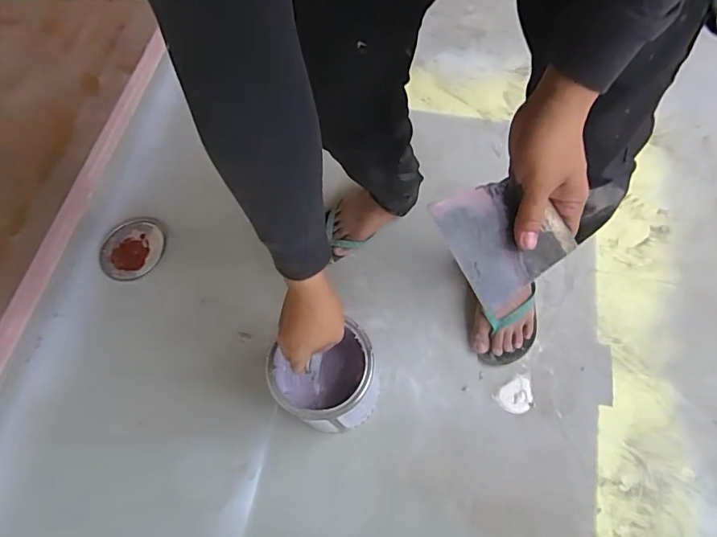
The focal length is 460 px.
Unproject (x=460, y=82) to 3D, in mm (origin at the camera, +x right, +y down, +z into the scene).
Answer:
(257, -467, 1159)

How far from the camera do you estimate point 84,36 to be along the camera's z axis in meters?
1.151

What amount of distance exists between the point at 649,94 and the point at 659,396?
1.871 feet

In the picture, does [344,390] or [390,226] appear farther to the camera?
[390,226]

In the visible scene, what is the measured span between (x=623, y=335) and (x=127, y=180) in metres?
1.109

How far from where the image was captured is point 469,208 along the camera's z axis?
1.399 ft

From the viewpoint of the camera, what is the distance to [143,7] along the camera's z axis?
1.184 meters

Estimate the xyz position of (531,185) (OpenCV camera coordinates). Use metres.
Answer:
(0.147, -0.071, 0.392)

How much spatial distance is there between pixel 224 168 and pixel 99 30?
3.374 ft

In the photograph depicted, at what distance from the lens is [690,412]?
780 millimetres

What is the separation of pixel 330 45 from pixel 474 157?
0.586m

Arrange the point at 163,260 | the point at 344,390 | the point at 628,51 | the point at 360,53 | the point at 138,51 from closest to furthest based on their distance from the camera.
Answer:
the point at 628,51, the point at 360,53, the point at 344,390, the point at 163,260, the point at 138,51

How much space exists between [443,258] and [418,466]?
1.286ft

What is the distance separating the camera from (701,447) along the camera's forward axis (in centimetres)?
74.8

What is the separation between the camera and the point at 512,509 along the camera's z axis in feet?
2.487

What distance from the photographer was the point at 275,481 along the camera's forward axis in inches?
31.59

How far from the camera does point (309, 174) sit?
1.443 feet

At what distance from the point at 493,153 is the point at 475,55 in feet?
1.132

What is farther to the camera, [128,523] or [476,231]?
[128,523]

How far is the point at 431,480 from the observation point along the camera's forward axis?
80.0cm

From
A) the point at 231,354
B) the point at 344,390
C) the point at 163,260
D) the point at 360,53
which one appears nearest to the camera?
the point at 360,53

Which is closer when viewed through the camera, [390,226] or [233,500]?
[233,500]

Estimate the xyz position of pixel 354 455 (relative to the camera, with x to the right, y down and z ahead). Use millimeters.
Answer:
(-7, 330, 816)
